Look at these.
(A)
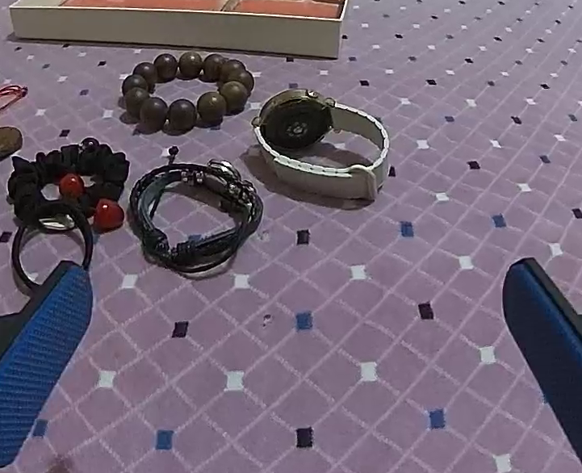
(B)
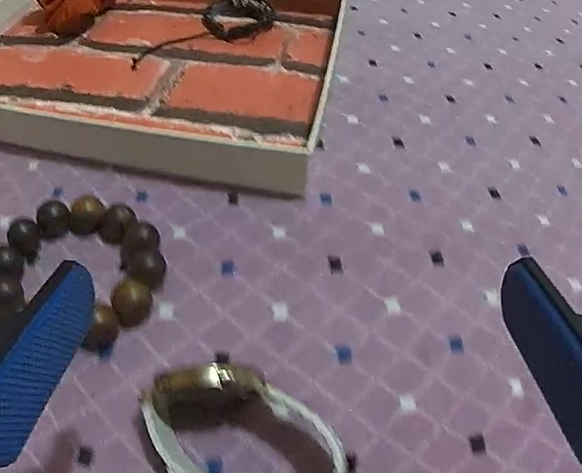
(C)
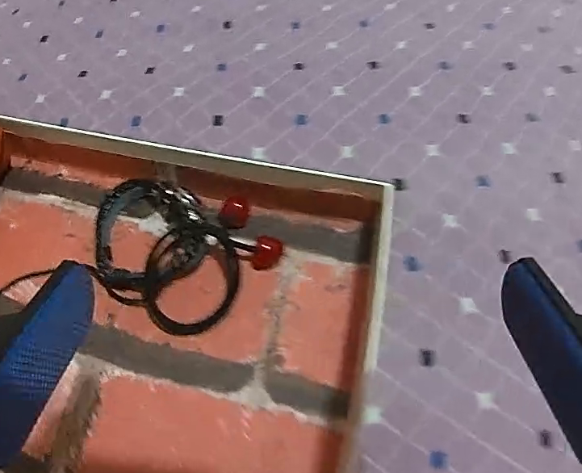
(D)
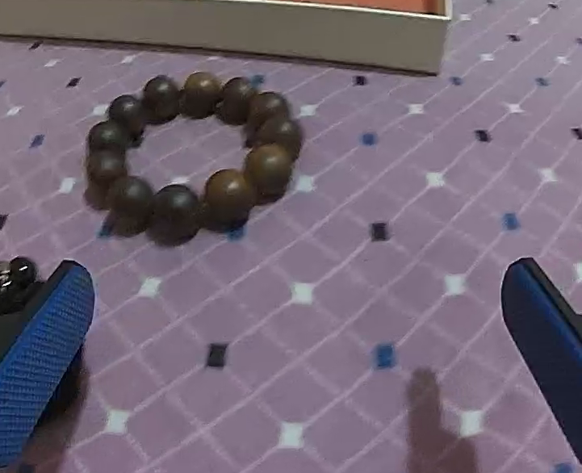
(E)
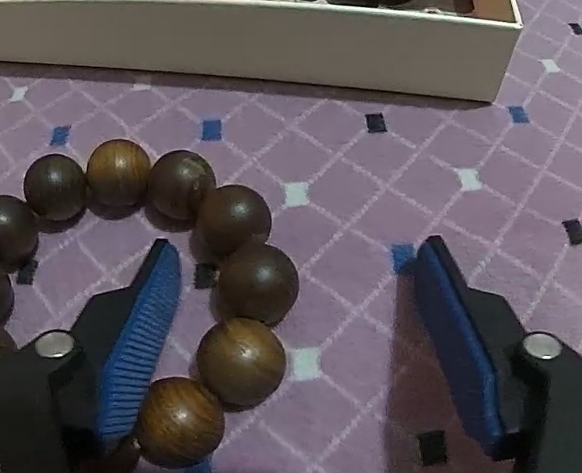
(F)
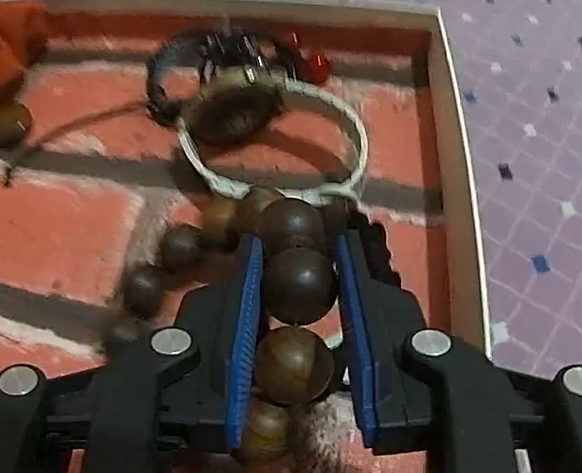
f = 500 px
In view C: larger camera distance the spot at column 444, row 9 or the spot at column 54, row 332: The spot at column 444, row 9
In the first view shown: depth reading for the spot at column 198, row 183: 26.8 cm
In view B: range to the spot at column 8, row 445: 7.4 cm
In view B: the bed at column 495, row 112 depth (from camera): 34.7 cm
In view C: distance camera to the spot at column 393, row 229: 26.6 cm
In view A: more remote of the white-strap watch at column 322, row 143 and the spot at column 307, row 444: The white-strap watch at column 322, row 143
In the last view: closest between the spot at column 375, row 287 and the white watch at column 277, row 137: The spot at column 375, row 287
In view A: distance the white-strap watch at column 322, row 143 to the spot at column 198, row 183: 8.4 cm
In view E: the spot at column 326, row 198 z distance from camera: 14.3 cm
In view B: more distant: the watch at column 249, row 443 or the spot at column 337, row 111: The spot at column 337, row 111
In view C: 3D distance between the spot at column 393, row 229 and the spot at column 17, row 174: 23.1 cm
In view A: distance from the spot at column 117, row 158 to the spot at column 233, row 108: 9.4 cm
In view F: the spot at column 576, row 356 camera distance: 16.6 cm
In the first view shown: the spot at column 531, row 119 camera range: 32.7 cm
